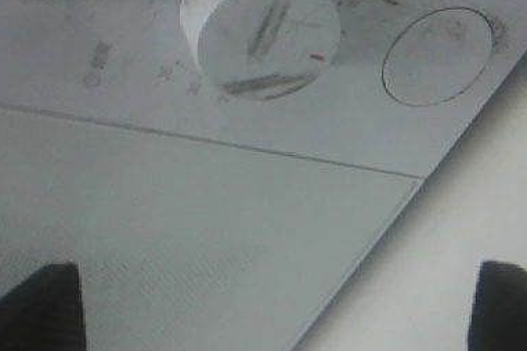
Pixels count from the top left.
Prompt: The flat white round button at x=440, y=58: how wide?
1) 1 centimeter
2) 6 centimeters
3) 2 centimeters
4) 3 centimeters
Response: 4

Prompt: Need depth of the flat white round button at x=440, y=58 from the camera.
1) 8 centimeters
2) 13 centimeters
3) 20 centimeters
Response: 3

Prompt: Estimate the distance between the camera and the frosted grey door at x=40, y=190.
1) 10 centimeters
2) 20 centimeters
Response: 2

